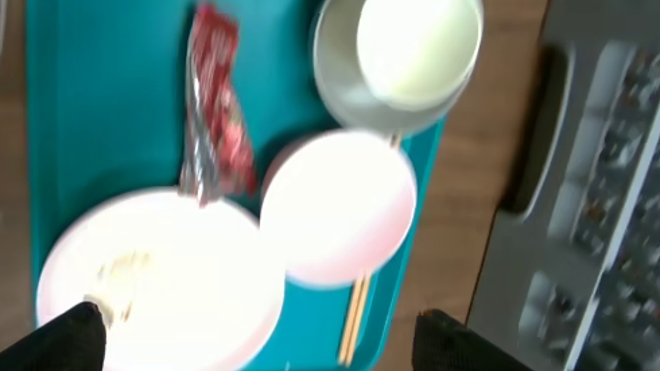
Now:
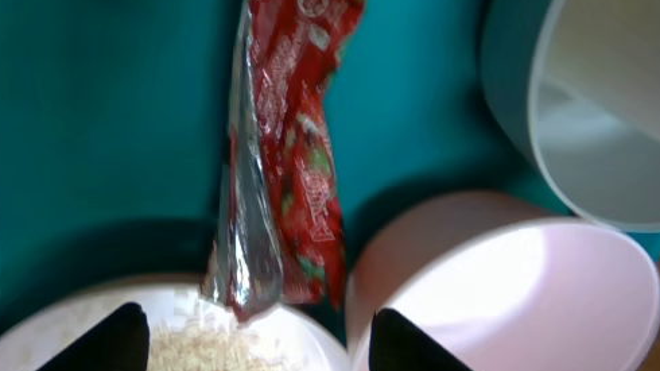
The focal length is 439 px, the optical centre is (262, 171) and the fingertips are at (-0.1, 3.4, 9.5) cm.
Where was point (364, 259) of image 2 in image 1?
[266, 174]
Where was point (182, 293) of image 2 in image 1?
[168, 193]
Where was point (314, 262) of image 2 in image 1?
[238, 174]
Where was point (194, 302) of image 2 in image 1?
[175, 198]
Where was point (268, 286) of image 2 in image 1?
[214, 187]
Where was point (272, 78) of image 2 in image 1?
[204, 78]
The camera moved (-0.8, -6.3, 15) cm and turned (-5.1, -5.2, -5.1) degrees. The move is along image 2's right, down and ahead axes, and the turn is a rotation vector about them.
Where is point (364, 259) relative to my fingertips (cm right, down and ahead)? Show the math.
In image 1: (266, 174)
Lens distortion: small
Without the rotation = (266, 174) rotated by (5.1, 5.2, 5.1) degrees = (308, 137)
Shift in y = 137 - 259 = -122 px
Pixels from centre = 137 - 171 = -34 px
Depth = (focal length · move down - pixels from centre · move ahead) / shift = (439 · (-6.3) - (-34) · 15) / (-122) = (-2765.7 - (-510)) / (-122) = -2255.7 / (-122) = 18.5 cm
Right of the camera = (x - centre x) · depth / focal length = (364 - 262) · 18.5 / 439 = 4.3 cm
Down from the camera = (y - centre y) · depth / focal length = (259 - 171) · 18.5 / 439 = 3.7 cm
From the fingertips = (right, down, depth) - fingertips = (4.3, 3.7, 18.5) - (-0.1, 3.4, 9.5) = (4.4, 0.3, 9.0) cm
Is that point where the fingertips would close? no
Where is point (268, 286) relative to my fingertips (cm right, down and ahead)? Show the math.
In image 1: (214, 187)
Lens distortion: small
Without the rotation = (214, 187) rotated by (5.1, 5.2, 5.1) degrees = (254, 145)
Shift in y = 145 - 286 = -141 px
Pixels from centre = 145 - 171 = -26 px
Depth = (focal length · move down - pixels from centre · move ahead) / shift = (439 · (-6.3) - (-26) · 15) / (-141) = (-2765.7 - (-390)) / (-141) = -2375.7 / (-141) = 16.8 cm
Right of the camera = (x - centre x) · depth / focal length = (268 - 262) · 16.8 / 439 = 0.2 cm
Down from the camera = (y - centre y) · depth / focal length = (286 - 171) · 16.8 / 439 = 4.4 cm
From the fingertips = (right, down, depth) - fingertips = (0.2, 4.4, 16.8) - (-0.1, 3.4, 9.5) = (0.3, 1.0, 7.3) cm
Is that point where the fingertips would close? no
